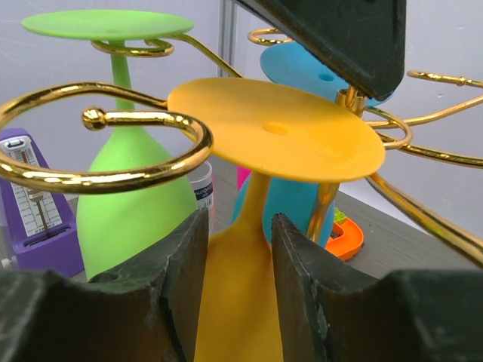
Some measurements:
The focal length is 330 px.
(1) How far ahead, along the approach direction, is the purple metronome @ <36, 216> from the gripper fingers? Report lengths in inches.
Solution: Around 5.7 in forward.
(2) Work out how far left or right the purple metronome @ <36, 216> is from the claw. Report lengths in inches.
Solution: 10.3 in to the left.
